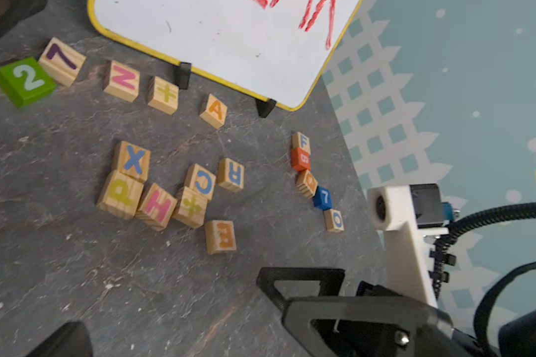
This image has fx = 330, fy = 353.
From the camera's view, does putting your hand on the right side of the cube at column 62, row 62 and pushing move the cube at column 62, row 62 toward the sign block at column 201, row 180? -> No.
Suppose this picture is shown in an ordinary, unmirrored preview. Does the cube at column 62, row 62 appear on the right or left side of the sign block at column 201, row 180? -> Left.
